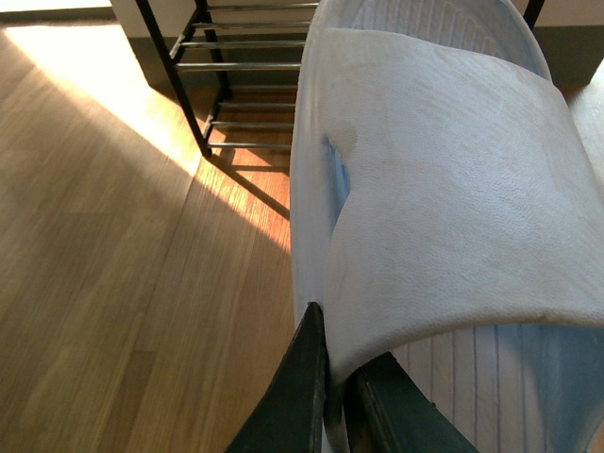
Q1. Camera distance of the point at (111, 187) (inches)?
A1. The camera is 29.3 in from the point at (111, 187).

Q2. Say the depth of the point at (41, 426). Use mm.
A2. It's about 512 mm away.

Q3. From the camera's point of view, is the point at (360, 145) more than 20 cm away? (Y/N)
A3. N

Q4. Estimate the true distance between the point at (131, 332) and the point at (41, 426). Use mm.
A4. Close to 161 mm.

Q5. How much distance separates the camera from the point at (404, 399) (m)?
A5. Around 0.063 m.

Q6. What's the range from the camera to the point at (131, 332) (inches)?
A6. About 22.7 in from the camera.

